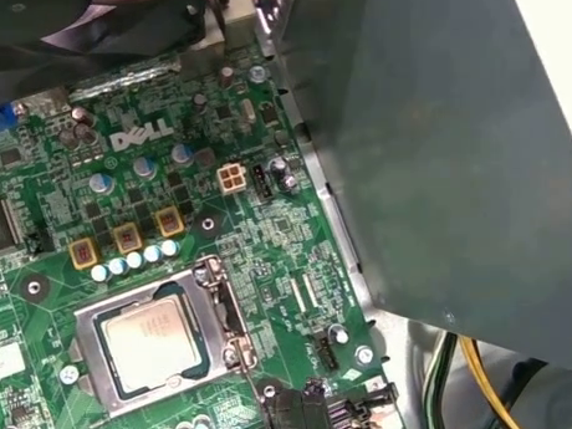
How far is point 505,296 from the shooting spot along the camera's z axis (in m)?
0.120

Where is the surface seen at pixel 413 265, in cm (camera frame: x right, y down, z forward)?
(4.3, 1.7, 16.9)

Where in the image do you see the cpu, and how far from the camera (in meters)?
(157,342), 0.200 meters

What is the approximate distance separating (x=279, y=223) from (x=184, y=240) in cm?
4.2

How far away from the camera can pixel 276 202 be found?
0.715 ft

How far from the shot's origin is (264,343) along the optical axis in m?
0.212

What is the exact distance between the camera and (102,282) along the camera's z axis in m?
0.204

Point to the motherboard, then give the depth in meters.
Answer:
(61, 260), 0.202 meters

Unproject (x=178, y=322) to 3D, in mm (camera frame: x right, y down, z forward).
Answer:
(-44, 44, 202)

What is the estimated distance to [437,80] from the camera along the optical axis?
4.50 inches

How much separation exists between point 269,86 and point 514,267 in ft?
0.471

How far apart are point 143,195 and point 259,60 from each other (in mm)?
81

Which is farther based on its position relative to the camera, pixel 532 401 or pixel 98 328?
pixel 532 401

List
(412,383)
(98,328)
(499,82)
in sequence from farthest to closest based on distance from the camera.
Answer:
(412,383) → (98,328) → (499,82)

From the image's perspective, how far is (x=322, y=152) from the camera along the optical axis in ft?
0.730

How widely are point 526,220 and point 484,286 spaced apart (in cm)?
3.1

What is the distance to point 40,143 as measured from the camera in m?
0.205

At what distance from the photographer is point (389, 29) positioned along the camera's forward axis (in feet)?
0.415

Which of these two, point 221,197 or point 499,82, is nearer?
point 499,82
